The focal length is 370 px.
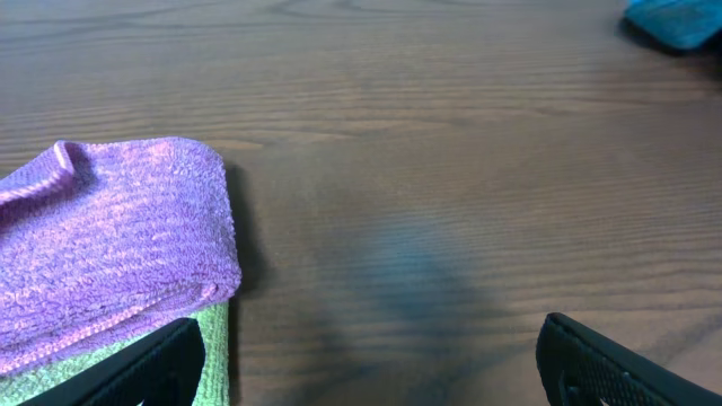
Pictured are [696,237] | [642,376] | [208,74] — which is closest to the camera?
[642,376]

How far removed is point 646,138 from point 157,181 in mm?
360

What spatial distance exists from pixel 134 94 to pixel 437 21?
1.100ft

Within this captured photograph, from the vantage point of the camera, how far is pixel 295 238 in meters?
0.25

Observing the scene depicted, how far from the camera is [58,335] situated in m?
0.16

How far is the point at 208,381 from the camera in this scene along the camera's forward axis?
17.7cm

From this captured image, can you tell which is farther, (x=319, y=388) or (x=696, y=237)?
(x=696, y=237)

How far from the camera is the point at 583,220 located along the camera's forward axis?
0.25 meters

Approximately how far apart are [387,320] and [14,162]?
1.084 feet

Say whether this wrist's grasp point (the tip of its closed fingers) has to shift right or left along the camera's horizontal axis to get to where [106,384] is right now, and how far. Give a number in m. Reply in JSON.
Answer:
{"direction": "left", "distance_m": 0.043}

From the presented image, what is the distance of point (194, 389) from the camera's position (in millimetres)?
93

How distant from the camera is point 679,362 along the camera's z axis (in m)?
0.19

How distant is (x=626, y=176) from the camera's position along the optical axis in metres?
0.27

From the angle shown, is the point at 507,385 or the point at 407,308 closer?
the point at 507,385

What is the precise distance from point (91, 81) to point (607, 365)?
470 mm

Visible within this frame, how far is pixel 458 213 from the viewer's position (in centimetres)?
25.5

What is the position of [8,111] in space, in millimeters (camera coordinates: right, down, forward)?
(-336, -88, 343)

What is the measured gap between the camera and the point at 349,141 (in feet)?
1.00

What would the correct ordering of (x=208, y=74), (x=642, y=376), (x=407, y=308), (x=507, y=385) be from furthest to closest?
(x=208, y=74)
(x=407, y=308)
(x=507, y=385)
(x=642, y=376)

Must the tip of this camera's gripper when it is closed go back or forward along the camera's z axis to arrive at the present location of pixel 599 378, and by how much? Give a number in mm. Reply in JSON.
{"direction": "back", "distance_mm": 24}

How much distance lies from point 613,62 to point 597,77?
3.7 cm

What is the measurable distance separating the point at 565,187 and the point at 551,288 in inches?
3.40

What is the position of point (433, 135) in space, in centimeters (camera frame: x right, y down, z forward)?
(5.8, -5.7, 30.5)

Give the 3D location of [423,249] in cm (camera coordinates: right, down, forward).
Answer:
(3.9, 3.0, 23.8)

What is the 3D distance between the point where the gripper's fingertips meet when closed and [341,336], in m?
0.12

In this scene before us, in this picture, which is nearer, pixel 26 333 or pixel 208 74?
pixel 26 333

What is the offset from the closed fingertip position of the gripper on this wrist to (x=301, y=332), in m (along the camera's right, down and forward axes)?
(-0.034, 0.039, 0.111)
